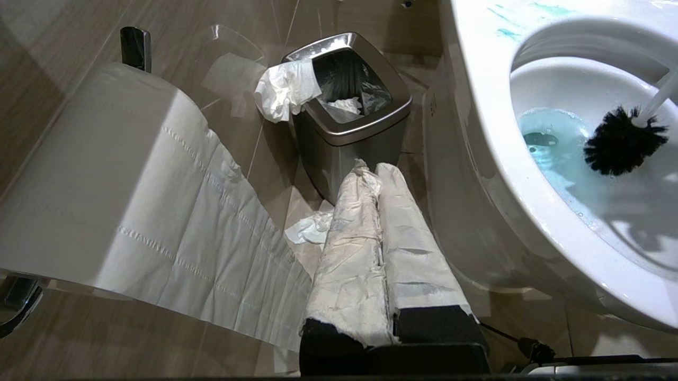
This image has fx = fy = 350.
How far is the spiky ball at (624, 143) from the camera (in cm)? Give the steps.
Actual span ≈ 8.5 cm
Opposite edges: (602, 118), (642, 163)
Span in pixels = sqrt((642 - 602)^2 + (163 - 118)^2) = 60 px
Distance from the camera = focal length * actual span / span in pixels = 350 * 8.5 / 60 = 49.6 cm
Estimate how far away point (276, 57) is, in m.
0.631
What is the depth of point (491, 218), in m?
0.431
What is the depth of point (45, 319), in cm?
21.7
